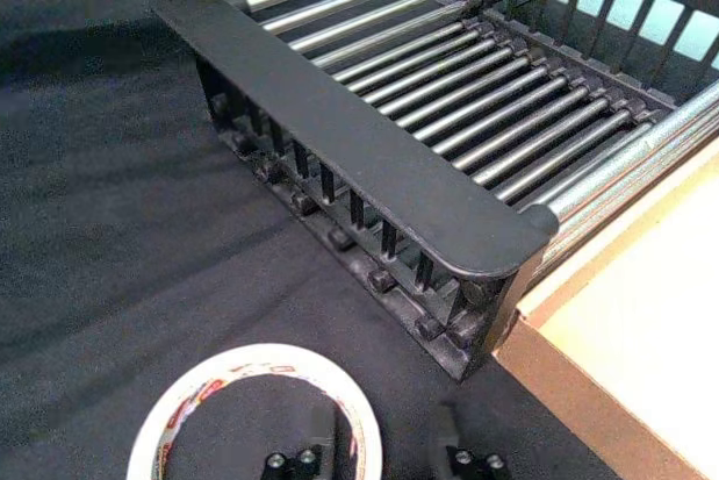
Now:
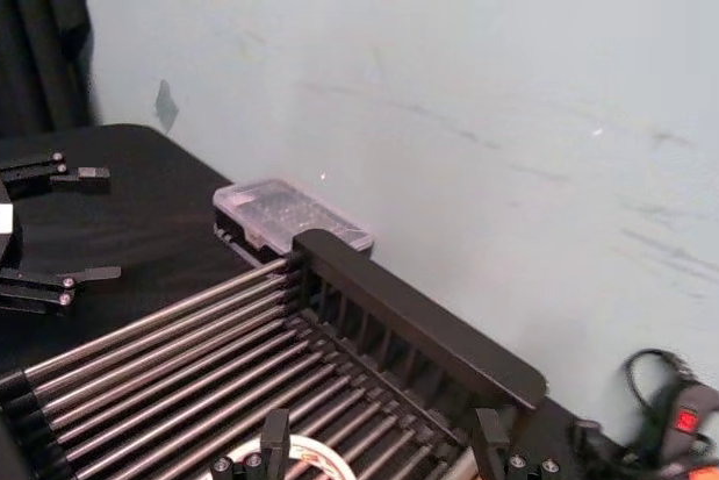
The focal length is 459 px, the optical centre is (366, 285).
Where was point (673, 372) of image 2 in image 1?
out of view
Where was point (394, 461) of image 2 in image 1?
[607, 139]
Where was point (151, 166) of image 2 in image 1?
out of view
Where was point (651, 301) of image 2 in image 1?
out of view
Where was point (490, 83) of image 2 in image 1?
out of view
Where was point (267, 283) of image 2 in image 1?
out of view
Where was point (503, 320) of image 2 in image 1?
out of view
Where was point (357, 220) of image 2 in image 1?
out of view
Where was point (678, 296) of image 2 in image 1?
out of view
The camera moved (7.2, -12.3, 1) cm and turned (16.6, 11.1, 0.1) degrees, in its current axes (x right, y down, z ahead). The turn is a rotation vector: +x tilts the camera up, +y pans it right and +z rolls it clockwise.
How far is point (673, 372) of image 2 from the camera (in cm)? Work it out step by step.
Same point in image 1: out of view, so can't triangulate
Depth: about 30.1 cm
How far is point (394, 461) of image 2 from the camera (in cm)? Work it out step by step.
Same point in image 1: (607, 139)
Lens distortion: small
With the camera's turn undone = (607, 139) rotated by (-16.6, -11.1, -0.1) degrees = (495, 282)
Disparity in y = 282 - 461 = -179 px
Pixels from centre = 282 - 285 = -3 px
Depth = (focal length * move down - pixels from centre * move ahead) / disparity = (459 * (-12.3) - (-3) * 1) / (-179) = (-5645.7 - (-3)) / (-179) = -5642.7 / (-179) = 31.5 cm
